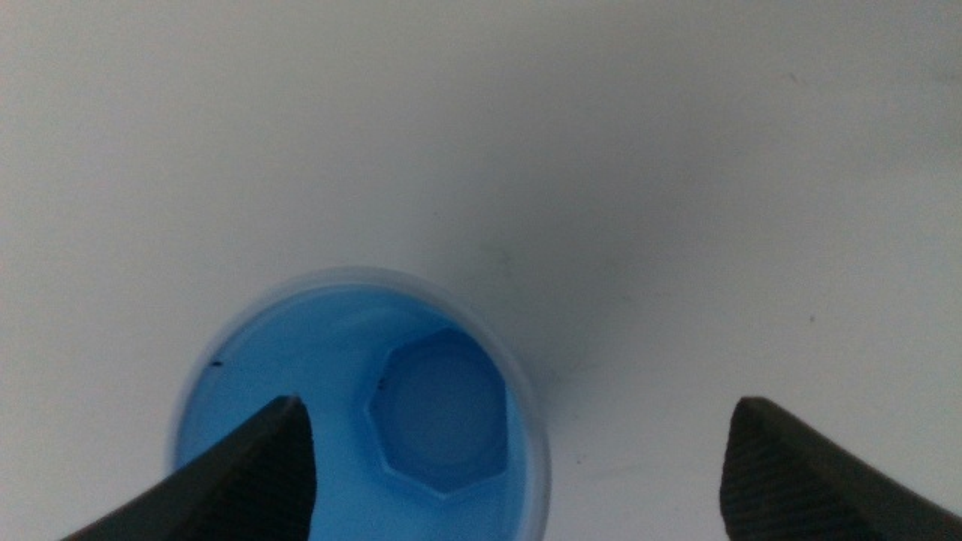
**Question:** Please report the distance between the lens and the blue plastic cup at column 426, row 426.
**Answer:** ~0.188 m.

